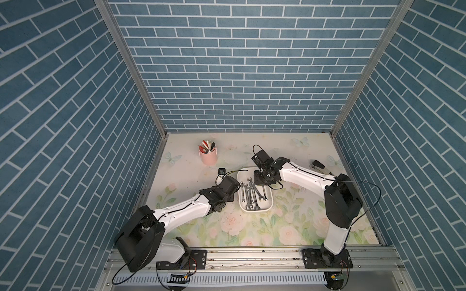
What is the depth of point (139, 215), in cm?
44.4
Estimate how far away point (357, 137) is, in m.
1.030
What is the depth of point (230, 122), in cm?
120.3
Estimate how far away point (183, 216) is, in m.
0.503
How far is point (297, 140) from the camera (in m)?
1.203
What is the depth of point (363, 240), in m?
0.810
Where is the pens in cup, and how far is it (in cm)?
(207, 146), 103.2 cm
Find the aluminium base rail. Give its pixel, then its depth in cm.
(257, 257), 76.6 cm
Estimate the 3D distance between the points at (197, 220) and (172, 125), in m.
0.678
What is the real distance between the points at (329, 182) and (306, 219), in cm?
43.4
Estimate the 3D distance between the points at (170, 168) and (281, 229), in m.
0.695
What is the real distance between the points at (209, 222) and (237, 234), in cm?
14.4
